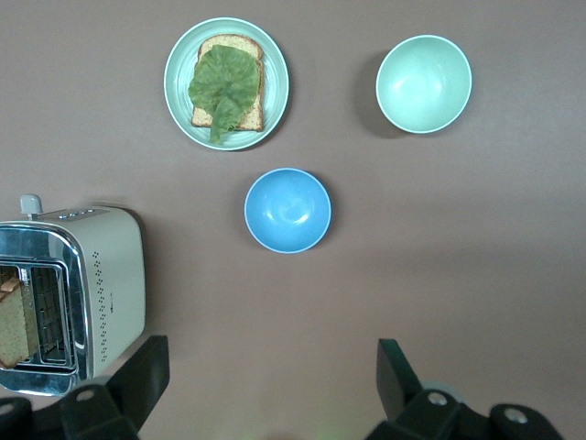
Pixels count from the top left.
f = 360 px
(1) Does the green bowl at pixel 424,78 stretch wider than 200 millimeters?
Solution: no
(2) Does the blue bowl at pixel 287,206 stretch wider than 80 millimeters?
Solution: yes
(3) Judging from the image, how far is the blue bowl at pixel 287,206 from the green bowl at pixel 424,78?
Solution: ~293 millimeters
